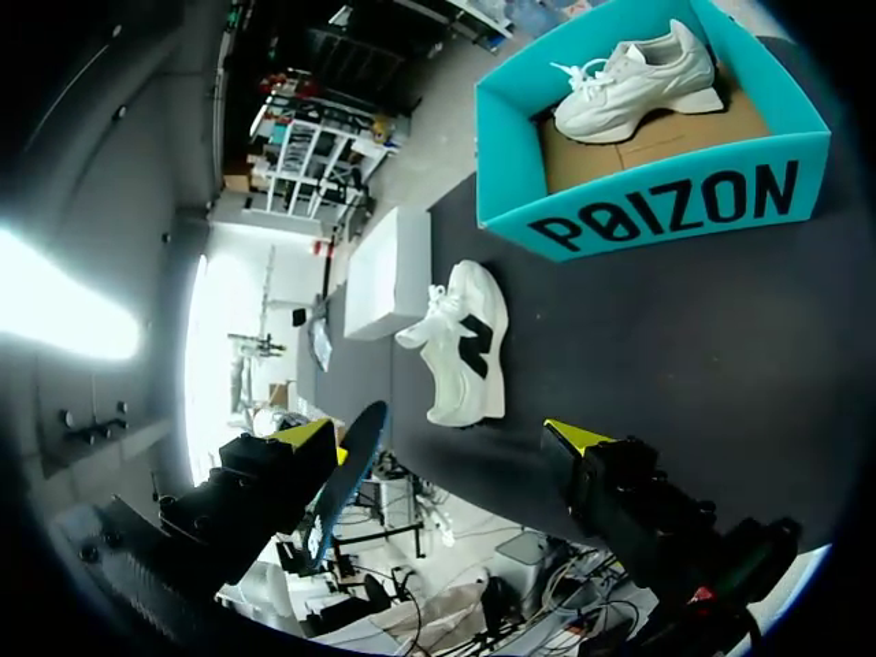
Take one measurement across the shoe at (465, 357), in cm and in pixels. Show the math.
Physical size ≈ 24.0 cm
Edges: (436, 286), (489, 416)
Size in pixels = sqrt((489 - 436)^2 + (416 - 286)^2) = 140 px
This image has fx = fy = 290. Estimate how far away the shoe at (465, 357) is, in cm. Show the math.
Depth = focal length * physical size / size in pixels = 290 * 24.0 / 140 = 49.7 cm
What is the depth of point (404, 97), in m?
3.213
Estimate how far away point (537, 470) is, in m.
0.389
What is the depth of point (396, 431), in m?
0.778
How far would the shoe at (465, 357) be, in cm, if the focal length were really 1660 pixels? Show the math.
Depth = focal length * physical size / size in pixels = 1660 * 24.0 / 140 = 284.6 cm
